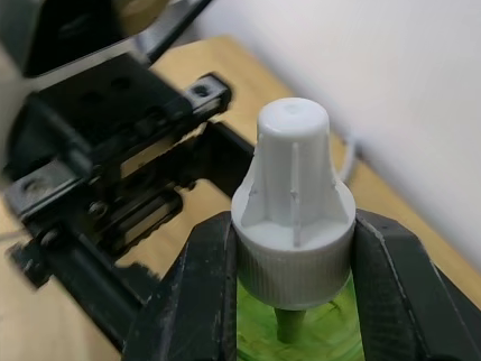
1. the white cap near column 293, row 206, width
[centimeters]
~2.5 cm.
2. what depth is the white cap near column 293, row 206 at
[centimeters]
~8.3 cm.
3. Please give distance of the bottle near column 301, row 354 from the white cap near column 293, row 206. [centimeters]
~4.2 cm.
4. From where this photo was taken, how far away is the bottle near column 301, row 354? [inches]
~4.1 in.
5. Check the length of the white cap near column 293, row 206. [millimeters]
~43 mm.
